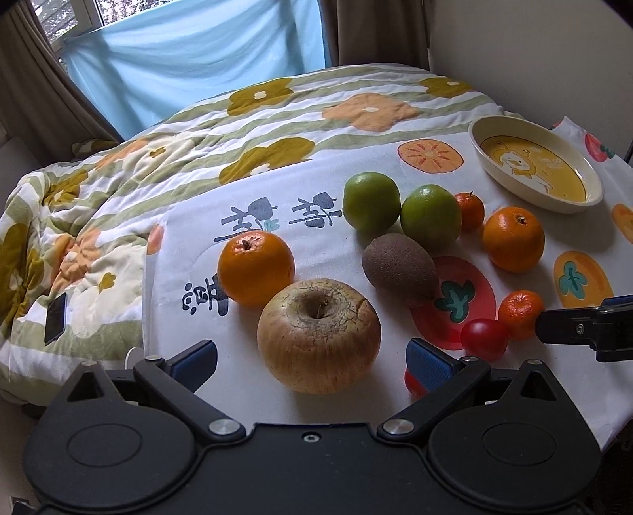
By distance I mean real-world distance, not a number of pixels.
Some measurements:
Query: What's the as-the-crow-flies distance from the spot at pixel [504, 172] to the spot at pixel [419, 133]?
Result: 20.9 inches
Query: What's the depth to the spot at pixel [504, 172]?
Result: 9.5 inches
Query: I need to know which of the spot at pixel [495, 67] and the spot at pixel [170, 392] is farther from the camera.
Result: the spot at pixel [495, 67]
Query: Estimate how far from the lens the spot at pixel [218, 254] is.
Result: 11.0 inches
